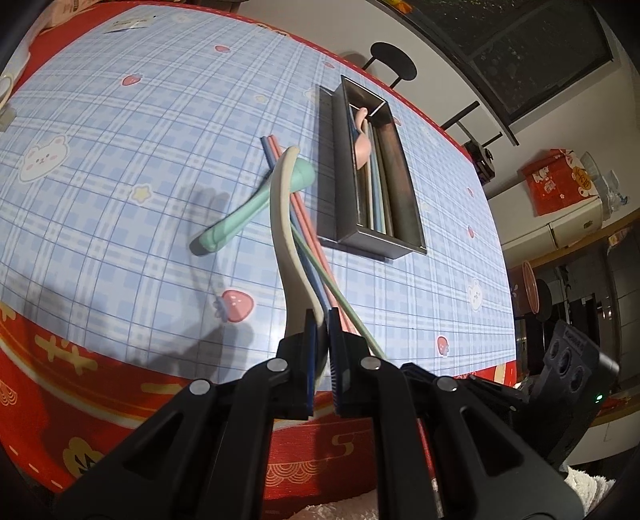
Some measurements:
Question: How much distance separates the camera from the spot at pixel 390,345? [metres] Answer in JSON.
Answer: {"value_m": 0.229}

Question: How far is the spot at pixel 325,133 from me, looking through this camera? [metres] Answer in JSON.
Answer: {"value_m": 0.289}

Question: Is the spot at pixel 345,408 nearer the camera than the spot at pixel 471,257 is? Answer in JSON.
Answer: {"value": true}

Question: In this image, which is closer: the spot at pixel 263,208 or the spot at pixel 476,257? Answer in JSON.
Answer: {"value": "spot at pixel 263,208"}

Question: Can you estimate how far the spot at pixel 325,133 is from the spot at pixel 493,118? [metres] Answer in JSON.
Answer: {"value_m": 1.579}

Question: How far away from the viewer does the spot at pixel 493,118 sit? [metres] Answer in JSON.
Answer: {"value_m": 1.115}

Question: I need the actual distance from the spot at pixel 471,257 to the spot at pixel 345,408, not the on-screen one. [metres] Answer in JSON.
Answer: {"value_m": 0.429}

